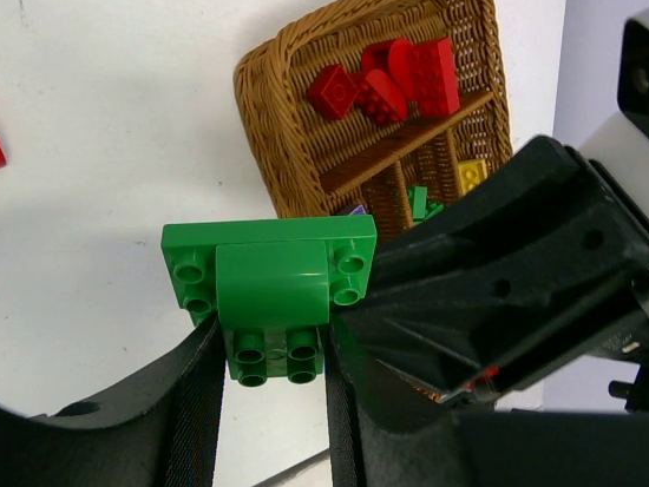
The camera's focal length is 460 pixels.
- Towing the green lego located at (270,276) and the red lego located at (332,93) away from the lens together, is the red lego located at (332,93) the trailing one?
- No
- With scissors working down from the picture's top, which of the red lego located at (332,93) or the green lego located at (270,276) do they reach first?
- The red lego
- Dragging both straight at the camera, does the red lego located at (332,93) reach it before the green lego located at (270,276)?
- No
